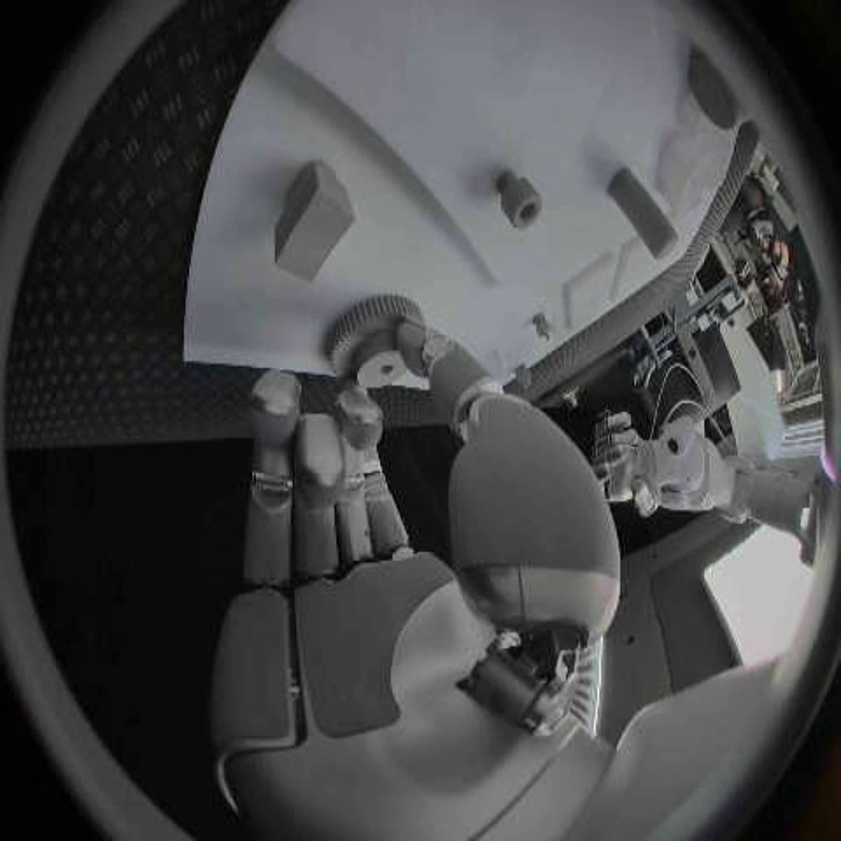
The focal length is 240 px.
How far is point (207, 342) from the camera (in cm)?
8.6
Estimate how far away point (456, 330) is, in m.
0.172
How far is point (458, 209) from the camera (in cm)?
7.2
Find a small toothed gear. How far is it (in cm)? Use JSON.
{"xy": [375, 323], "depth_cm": 11.9}
